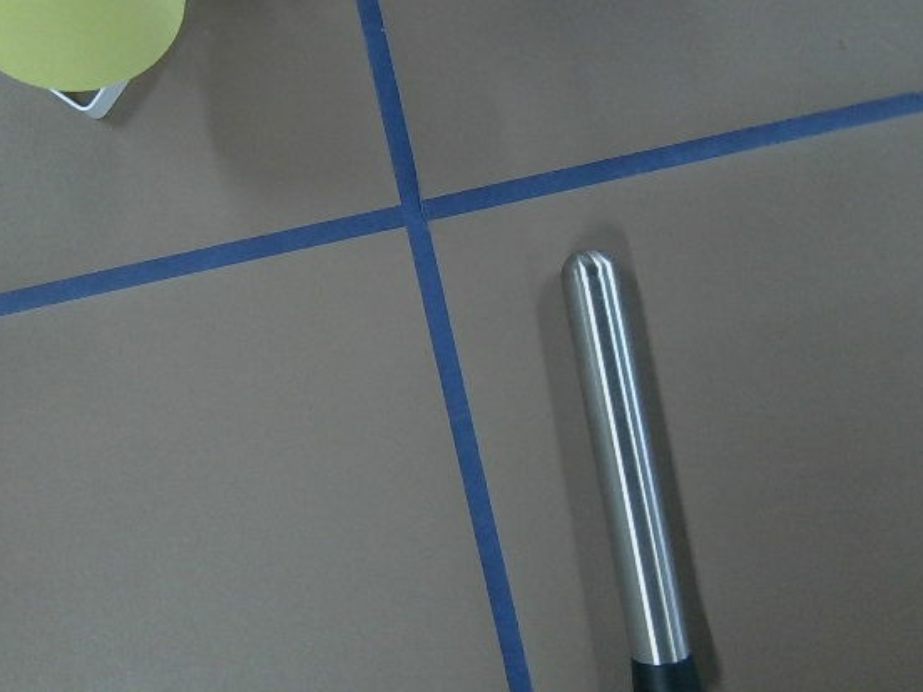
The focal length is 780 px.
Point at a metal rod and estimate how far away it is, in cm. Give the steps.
Pixel: (649, 595)
Edges: (597, 466), (650, 456)
Apparent span = sqrt((650 - 597)^2 + (466 - 456)^2) = 54 px
True span: about 2.2 cm
Depth = focal length * true span / apparent span = 780 * 2.2 / 54 = 31.8 cm
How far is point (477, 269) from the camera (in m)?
0.348
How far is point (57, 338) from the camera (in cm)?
34.6
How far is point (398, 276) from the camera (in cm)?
34.7
